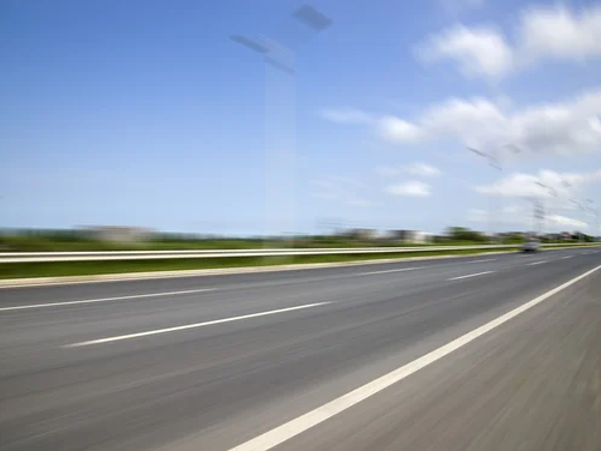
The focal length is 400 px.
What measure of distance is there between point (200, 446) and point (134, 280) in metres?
11.4

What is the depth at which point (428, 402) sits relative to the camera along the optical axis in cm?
347

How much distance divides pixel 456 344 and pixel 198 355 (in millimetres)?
3368

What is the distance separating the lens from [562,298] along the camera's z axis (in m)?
10.2

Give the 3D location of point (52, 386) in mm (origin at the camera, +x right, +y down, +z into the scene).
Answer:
(-2240, 1457, 3571)

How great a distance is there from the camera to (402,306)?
8.29 m

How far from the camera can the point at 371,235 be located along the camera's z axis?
4056cm

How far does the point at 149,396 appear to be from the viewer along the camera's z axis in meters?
3.42

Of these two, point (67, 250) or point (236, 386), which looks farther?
point (67, 250)

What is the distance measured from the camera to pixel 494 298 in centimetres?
985

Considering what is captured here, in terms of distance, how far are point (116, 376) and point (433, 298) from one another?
24.7 ft

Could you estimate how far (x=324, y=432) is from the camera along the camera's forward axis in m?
2.84

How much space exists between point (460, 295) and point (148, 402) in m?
8.58

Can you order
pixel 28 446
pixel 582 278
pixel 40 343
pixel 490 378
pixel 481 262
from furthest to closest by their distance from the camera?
pixel 481 262, pixel 582 278, pixel 40 343, pixel 490 378, pixel 28 446

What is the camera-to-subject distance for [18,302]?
7.90 m

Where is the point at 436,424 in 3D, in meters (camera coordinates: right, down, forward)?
(1.03, 1.51, 3.07)

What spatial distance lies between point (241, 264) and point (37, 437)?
57.9 feet

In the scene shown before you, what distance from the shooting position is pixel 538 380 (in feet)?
13.6

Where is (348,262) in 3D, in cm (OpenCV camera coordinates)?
(289, 223, 2427)

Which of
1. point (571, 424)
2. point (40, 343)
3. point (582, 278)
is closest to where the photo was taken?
point (571, 424)

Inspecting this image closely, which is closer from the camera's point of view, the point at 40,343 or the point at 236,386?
the point at 236,386

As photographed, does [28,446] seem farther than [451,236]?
No

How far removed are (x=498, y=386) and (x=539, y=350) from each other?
184 cm
